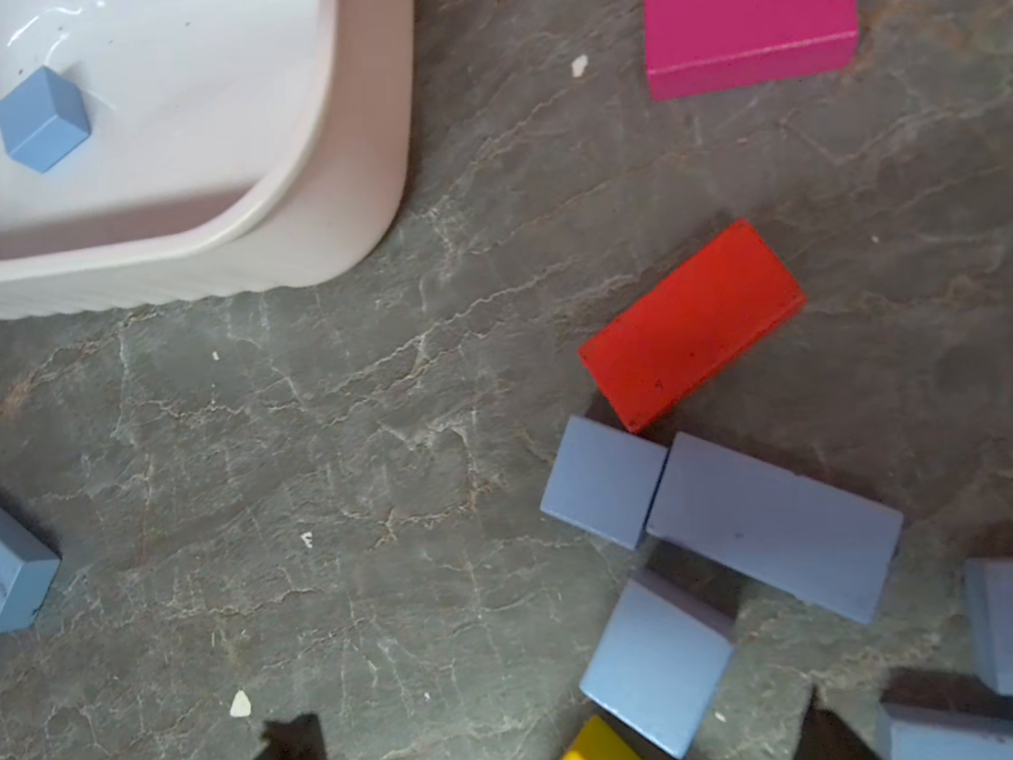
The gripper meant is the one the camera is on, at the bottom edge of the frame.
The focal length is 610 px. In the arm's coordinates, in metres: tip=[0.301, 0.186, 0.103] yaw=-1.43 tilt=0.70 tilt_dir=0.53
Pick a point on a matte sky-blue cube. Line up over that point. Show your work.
Matte sky-blue cube: pixel (666, 647)
Where the gripper would land: (634, 667)
Offset right in the image ≈ 0.008 m
Offset up in the image ≈ 0.005 m
Image right, in the arm's axes = (cos(yaw), sin(yaw)) = (cos(-1.43), sin(-1.43)) = (0.140, -0.990)
Image up, in the arm's axes = (-sin(yaw), cos(yaw)) = (0.990, 0.140)
Move = offset right × image right + offset up × image up = 0.008 × (0.140, -0.990) + 0.005 × (0.990, 0.140) = (0.006, -0.007) m
Goal = tip + move = (0.301, 0.186) + (0.006, -0.007) = (0.307, 0.179) m
Distance to move = √(0.006² + (-0.007)²) = 0.009 m
Already lined up (within 0.02 m)? 0.009 < 0.02, so yes
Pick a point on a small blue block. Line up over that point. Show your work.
Small blue block: pixel (41, 113)
Where the gripper would land: (634, 667)
Offset right in the image ≈ -0.251 m
Offset up in the image ≈ 0.192 m
Image right, in the arm's axes = (cos(yaw), sin(yaw)) = (cos(-1.43), sin(-1.43)) = (0.140, -0.990)
Image up, in the arm's axes = (-sin(yaw), cos(yaw)) = (0.990, 0.140)
Move = offset right × image right + offset up × image up = -0.251 × (0.140, -0.990) + 0.192 × (0.990, 0.140) = (0.155, 0.275) m
Goal = tip + move = (0.301, 0.186) + (0.155, 0.275) = (0.456, 0.461) m
Distance to move = √(0.155² + 0.275²) = 0.316 m
Already lined up (within 0.02 m)? 0.316 ≥ 0.02, so no
